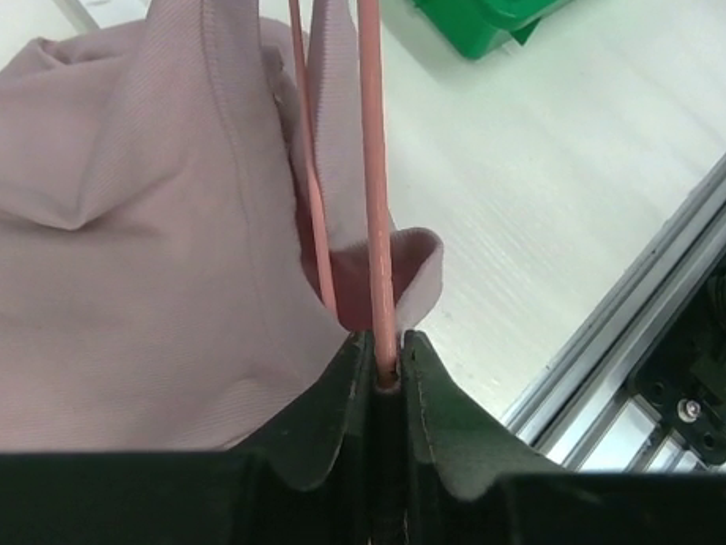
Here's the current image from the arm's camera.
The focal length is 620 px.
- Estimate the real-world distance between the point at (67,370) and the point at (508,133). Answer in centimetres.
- I get 28.8 cm.
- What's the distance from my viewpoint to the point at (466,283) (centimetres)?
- Estimated at 35.4 cm.
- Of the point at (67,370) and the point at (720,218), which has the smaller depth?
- Pretty sure it's the point at (67,370).
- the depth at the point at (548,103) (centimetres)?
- I'd estimate 41.1 cm.
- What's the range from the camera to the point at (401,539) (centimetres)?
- It's about 10.6 cm away.
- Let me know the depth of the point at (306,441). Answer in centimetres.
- Somewhere near 8.4 cm.
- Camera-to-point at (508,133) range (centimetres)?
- I'd estimate 39.6 cm.
